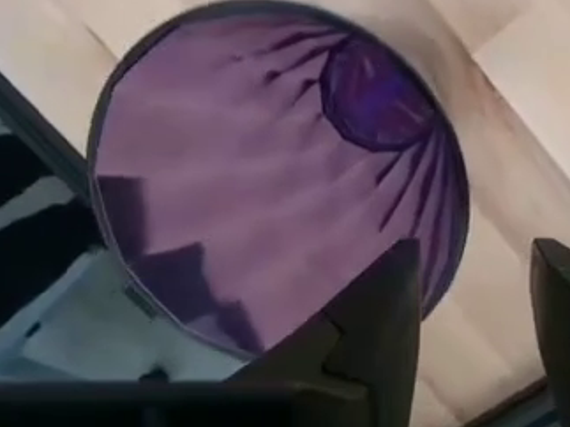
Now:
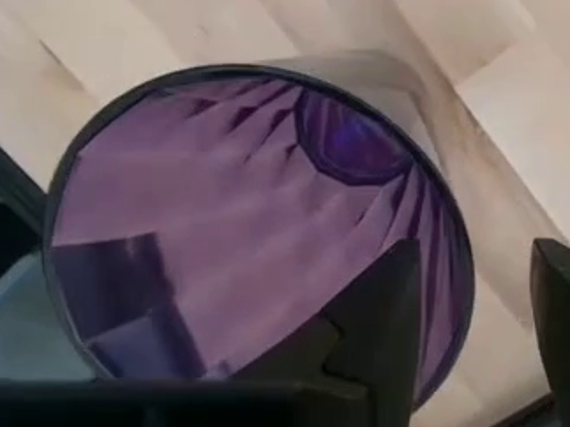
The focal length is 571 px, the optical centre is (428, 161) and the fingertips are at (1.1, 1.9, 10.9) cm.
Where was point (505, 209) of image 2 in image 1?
[522, 170]
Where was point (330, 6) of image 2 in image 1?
out of view
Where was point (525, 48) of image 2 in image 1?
[537, 13]
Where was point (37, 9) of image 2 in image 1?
out of view
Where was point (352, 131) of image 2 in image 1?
[375, 99]
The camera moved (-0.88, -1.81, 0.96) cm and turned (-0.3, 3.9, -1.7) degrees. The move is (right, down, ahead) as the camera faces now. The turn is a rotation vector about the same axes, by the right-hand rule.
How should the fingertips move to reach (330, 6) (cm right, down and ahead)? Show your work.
Same point in image 1: out of view, so can't triangulate
Depth ≈ 24.8 cm
Right of the camera = (x - centre x) * depth / focal length = (330 - 428) * 24.8 / 571 = -4.3 cm
Down from the camera = (y - centre y) * depth / focal length = (6 - 161) * 24.8 / 571 = -6.7 cm
From the fingertips = (right, down, depth) - fingertips = (-4.3, -6.7, 24.8) - (1.1, 1.9, 10.9) = (-5.4, -8.6, 13.9) cm
Between the fingers? no
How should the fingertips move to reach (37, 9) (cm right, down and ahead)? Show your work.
Same point in image 1: out of view, so can't triangulate
Depth ≈ 25.1 cm
Right of the camera ≈ -17.4 cm
Down from the camera ≈ -6.7 cm
From the fingertips = (right, down, depth) - fingertips = (-17.4, -6.7, 25.1) - (1.1, 1.9, 10.9) = (-18.5, -8.6, 14.2) cm
Between the fingers? no
